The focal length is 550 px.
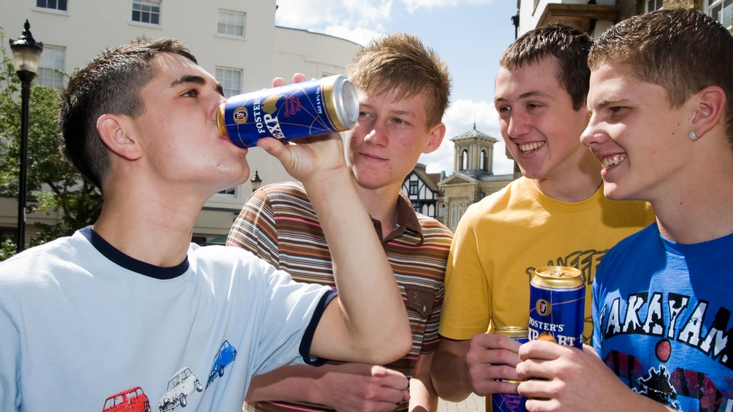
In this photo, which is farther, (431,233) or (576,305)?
(431,233)

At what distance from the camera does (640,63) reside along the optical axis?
1.67 metres

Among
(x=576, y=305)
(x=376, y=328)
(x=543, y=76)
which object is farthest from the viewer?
(x=543, y=76)

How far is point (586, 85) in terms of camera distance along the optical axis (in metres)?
2.31

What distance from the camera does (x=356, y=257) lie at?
169 cm

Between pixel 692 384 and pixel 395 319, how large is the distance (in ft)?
2.68

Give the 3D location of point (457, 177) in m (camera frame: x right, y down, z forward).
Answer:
(12.14, -3.79, 73.19)

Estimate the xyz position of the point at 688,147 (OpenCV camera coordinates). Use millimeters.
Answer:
(933, -171, 1585)

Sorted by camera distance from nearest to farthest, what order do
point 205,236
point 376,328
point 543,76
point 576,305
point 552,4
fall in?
point 576,305 < point 376,328 < point 543,76 < point 552,4 < point 205,236

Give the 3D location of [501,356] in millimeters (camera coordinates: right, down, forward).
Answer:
(396, 442, 1602)

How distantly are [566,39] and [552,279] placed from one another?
4.57 feet

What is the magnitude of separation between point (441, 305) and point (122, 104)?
1554mm

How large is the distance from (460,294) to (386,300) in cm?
68

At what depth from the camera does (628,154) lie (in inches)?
64.2

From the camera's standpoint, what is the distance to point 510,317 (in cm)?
214

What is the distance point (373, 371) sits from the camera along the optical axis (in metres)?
1.81

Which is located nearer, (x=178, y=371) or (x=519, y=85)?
(x=178, y=371)

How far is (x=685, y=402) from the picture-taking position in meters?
1.41

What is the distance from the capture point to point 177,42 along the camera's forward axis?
6.64 ft

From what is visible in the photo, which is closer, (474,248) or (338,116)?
(338,116)

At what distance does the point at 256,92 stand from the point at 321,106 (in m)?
0.22

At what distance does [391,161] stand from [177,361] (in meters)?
1.25

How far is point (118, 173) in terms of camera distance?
5.73 feet
